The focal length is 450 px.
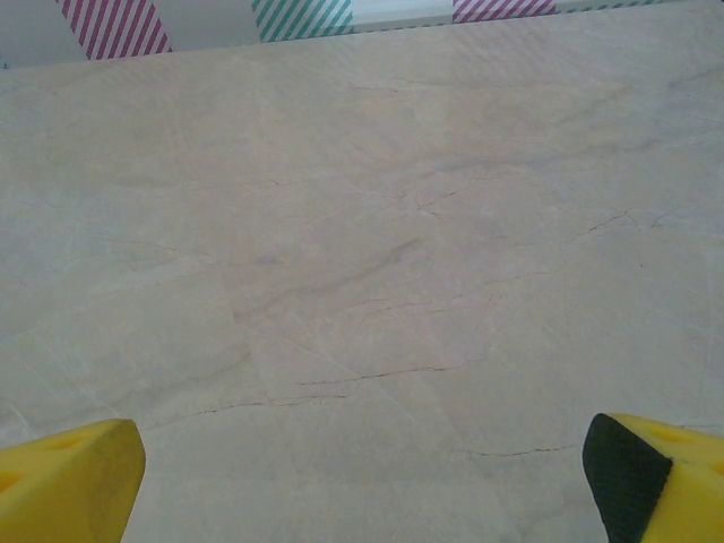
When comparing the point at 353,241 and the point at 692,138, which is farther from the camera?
the point at 692,138

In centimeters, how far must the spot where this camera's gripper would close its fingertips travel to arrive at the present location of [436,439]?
7.4

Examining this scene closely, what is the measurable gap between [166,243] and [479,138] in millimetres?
189

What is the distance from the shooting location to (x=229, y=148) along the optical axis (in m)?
0.289

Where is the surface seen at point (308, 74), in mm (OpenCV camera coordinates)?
(-37, -154, 342)

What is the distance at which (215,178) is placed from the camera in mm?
270

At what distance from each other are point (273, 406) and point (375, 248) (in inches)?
3.51

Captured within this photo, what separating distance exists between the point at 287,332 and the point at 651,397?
14.1 centimetres

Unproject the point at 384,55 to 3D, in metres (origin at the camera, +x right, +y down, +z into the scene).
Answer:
(0.021, -0.170, 0.346)

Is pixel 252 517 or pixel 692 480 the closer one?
pixel 692 480

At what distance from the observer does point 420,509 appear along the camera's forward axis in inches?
5.67

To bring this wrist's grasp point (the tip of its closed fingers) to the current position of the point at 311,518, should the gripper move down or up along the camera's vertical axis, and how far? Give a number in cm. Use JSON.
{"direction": "down", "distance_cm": 4.6}

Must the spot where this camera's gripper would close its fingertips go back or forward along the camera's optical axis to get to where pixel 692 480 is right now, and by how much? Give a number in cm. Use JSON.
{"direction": "back", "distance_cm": 2.8}

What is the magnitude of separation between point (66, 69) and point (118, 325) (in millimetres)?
325

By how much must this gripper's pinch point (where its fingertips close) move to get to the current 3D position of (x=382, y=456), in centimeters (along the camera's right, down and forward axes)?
(0.8, 2.9, 6.3)

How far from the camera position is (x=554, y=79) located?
0.975 ft

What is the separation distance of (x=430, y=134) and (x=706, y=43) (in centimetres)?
21.0

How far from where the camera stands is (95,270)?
0.231m

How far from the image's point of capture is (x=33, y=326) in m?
0.212

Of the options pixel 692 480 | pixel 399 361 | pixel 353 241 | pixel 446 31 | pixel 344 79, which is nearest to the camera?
pixel 692 480

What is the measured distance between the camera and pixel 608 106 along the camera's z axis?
27.1 cm

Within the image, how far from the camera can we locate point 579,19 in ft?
1.145

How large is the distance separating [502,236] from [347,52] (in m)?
0.228

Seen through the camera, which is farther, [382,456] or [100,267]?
[100,267]

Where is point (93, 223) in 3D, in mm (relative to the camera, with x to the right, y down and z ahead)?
(-153, -29, 256)

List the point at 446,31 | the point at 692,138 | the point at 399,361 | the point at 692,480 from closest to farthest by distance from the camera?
the point at 692,480 → the point at 399,361 → the point at 692,138 → the point at 446,31

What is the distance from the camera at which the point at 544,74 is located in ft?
0.994
